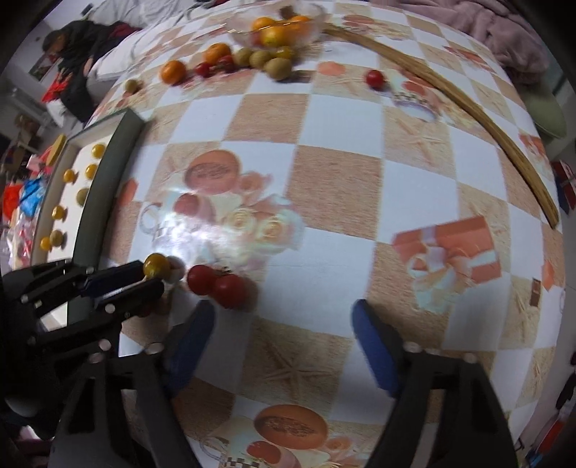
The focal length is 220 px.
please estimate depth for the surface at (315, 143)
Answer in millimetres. 156 mm
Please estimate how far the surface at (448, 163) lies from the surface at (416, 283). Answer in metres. 0.105 m
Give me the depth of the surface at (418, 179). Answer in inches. 5.4 in
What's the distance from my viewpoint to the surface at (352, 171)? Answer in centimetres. 14.6 cm
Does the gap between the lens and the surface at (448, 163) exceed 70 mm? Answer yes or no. yes
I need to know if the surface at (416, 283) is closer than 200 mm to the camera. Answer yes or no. yes
